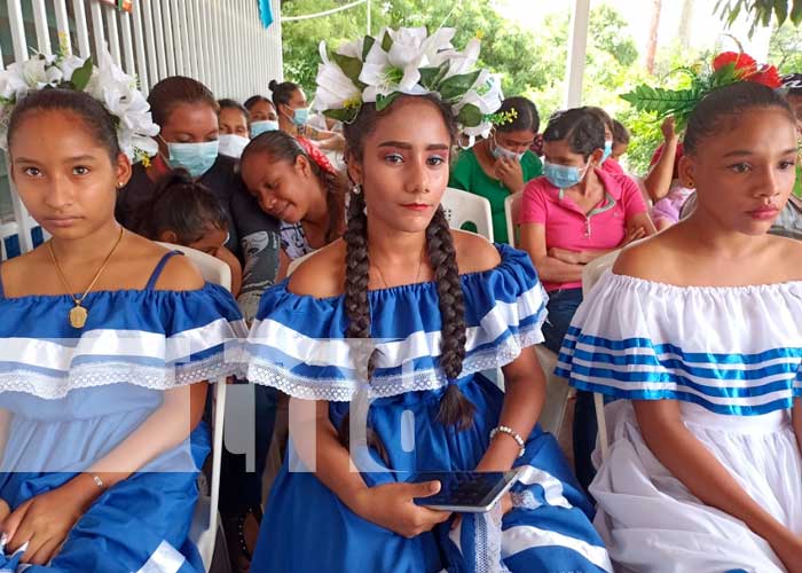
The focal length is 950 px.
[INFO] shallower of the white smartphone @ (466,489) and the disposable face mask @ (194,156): white smartphone
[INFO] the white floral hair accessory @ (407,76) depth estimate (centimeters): 158
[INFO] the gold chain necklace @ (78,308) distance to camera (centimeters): 165
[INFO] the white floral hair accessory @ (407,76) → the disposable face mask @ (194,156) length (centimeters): 97
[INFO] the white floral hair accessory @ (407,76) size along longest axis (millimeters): 309
